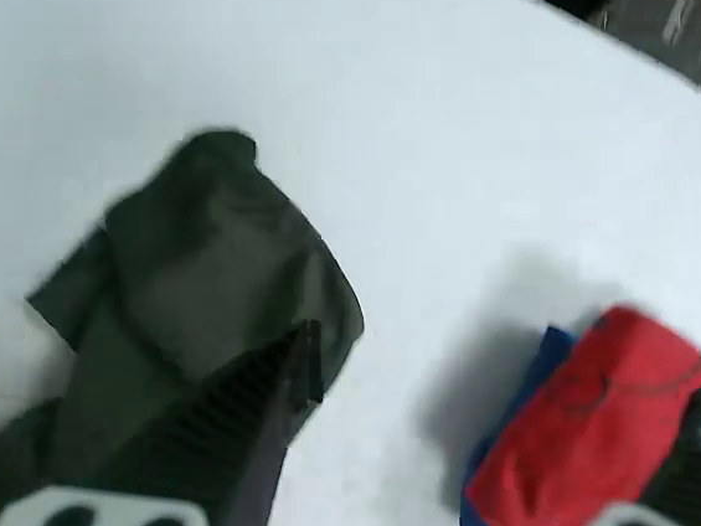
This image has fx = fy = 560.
I'd like the distance from the camera to the spot at (350, 462). I need it in cm. Format: JSON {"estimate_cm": 28.8}
I'd like the distance from the camera to the spot at (52, 160). I need it in cm. Format: JSON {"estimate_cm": 29.0}
I'd like the distance from the camera to the spot at (536, 11). I need it in cm. Format: JSON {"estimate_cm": 34.7}
I'd like the distance from the camera to the dark green shirt located at (194, 284). I need it in cm. Format: JSON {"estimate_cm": 27.8}
